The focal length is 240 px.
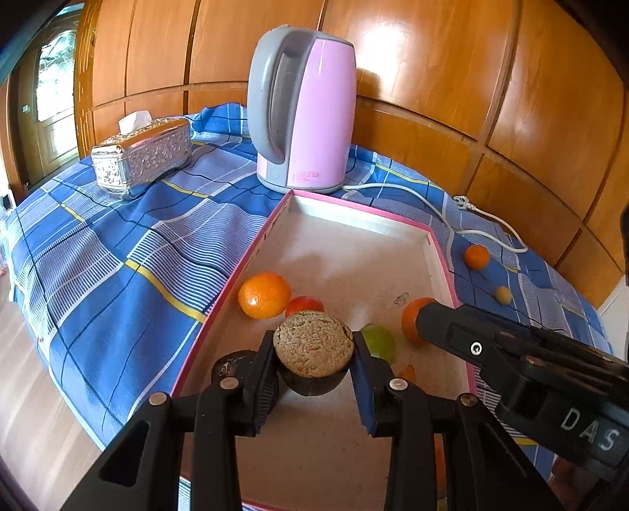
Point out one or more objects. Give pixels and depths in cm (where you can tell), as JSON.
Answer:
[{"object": "green fruit", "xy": [379, 342], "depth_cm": 15.2}, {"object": "tray", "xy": [436, 254], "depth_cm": 24.9}, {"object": "pink kettle", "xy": [311, 110], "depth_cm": 25.2}, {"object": "blue checked cloth", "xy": [118, 256], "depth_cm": 20.6}, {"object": "rough brown fruit", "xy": [313, 342], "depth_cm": 10.0}, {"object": "red fruit", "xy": [305, 305]}]

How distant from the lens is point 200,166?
0.382 metres

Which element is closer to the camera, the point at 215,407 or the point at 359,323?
the point at 215,407

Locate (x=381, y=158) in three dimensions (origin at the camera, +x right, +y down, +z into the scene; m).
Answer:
(0.142, -0.237, 0.444)

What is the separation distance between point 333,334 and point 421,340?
0.353 ft

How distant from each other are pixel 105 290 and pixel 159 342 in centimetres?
9.6

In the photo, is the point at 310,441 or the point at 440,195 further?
the point at 440,195

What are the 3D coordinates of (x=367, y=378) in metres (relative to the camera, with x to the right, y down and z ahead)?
(0.020, 0.039, 0.081)

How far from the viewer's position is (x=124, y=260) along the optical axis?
20.1 cm

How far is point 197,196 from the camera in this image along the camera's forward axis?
0.312m

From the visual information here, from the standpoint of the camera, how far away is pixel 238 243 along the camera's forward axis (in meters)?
0.244

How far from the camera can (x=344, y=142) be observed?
12.34 inches

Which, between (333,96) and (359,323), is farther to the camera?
(333,96)

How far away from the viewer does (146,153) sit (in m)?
0.279

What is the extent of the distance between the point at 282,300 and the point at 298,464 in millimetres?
112

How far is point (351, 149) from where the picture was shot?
1.474ft

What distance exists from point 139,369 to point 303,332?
128 millimetres

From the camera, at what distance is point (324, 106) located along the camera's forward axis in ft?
0.832
